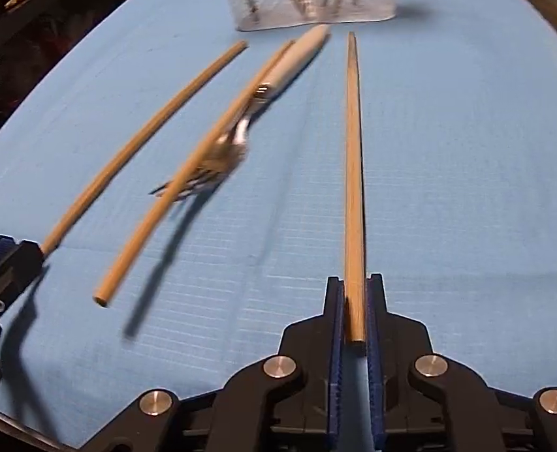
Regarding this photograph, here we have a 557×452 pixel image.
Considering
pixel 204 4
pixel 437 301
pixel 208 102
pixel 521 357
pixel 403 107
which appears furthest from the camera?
pixel 204 4

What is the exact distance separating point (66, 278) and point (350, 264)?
0.134 metres

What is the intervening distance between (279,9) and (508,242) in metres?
0.270

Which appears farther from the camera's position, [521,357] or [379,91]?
[379,91]

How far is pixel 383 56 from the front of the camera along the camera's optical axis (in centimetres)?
24.9

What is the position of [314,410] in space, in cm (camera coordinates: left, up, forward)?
(-0.6, -3.7, 7.3)

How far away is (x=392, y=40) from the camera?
262 mm

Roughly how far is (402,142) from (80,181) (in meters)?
0.186

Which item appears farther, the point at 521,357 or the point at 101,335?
the point at 101,335

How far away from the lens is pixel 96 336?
150 millimetres

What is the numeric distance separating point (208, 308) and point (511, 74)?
0.224 meters

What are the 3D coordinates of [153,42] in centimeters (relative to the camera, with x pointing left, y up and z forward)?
(12.9, 17.5, 35.2)

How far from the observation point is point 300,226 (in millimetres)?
165

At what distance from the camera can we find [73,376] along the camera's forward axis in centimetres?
14.0

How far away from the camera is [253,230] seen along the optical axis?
6.68 inches

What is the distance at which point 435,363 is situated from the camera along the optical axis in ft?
0.254

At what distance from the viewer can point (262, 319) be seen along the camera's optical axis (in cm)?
14.1

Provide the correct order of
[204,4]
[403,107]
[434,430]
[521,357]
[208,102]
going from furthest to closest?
[204,4] → [208,102] → [403,107] → [521,357] → [434,430]

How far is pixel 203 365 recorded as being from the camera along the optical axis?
0.134 metres

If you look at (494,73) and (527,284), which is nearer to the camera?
(527,284)

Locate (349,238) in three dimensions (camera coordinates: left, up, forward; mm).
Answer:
(-27, -5, 152)

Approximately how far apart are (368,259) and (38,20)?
0.960 metres

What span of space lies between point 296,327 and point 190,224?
9.5cm
